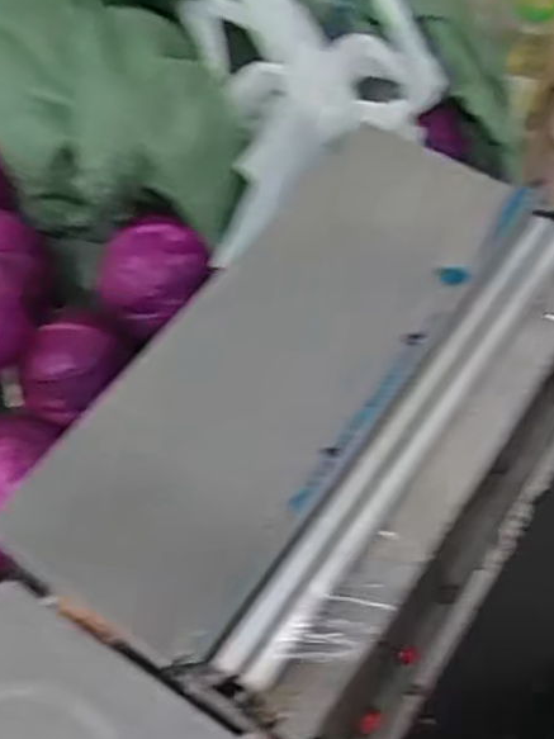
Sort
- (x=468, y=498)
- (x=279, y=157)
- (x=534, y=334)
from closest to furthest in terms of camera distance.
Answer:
(x=468, y=498) → (x=534, y=334) → (x=279, y=157)

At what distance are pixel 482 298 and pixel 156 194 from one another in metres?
0.287

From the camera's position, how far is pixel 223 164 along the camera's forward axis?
705mm

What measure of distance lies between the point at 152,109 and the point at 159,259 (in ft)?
0.390

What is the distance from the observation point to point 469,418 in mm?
566

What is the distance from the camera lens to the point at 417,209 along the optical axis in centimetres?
66.0

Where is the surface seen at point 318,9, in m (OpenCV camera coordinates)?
(0.039, -0.336, 0.781)

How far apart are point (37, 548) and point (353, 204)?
0.353 meters

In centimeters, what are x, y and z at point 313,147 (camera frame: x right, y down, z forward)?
(3.1, -18.8, 70.3)

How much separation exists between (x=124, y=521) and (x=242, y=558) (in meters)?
0.082

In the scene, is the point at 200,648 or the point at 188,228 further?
the point at 188,228

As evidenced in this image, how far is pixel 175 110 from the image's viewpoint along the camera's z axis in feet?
2.156

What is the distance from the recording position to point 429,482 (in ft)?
1.770

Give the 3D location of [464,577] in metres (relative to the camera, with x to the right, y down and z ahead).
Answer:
(0.132, 0.147, 0.560)

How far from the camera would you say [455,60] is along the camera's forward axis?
0.752 m

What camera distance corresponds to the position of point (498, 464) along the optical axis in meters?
0.562

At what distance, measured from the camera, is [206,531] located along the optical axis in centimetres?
52.8

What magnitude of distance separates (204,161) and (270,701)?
440mm

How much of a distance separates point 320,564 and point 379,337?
182 millimetres

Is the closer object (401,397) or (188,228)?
(401,397)

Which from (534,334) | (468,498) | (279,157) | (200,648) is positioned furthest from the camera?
(279,157)

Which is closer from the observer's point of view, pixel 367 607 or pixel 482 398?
pixel 367 607

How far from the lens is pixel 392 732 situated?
0.505 metres
